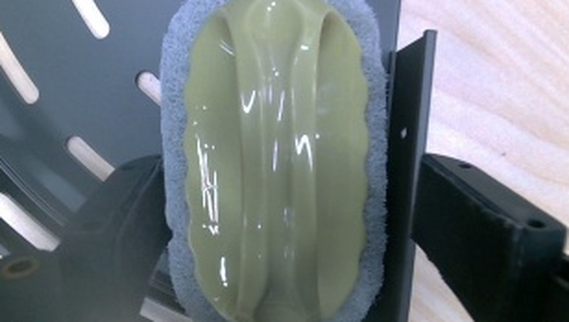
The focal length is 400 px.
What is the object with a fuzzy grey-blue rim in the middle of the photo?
It appears to be a scrub sponge with a handle.

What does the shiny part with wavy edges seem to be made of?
It seems to be made of smooth, glossy plastic.

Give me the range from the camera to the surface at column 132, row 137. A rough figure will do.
165 millimetres

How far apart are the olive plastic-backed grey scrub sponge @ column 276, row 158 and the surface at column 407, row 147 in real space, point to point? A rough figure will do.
49 millimetres

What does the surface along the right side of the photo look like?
It is a pale surface with a wood-grain pattern.

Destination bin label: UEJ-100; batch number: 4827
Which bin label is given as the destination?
UEJ-100

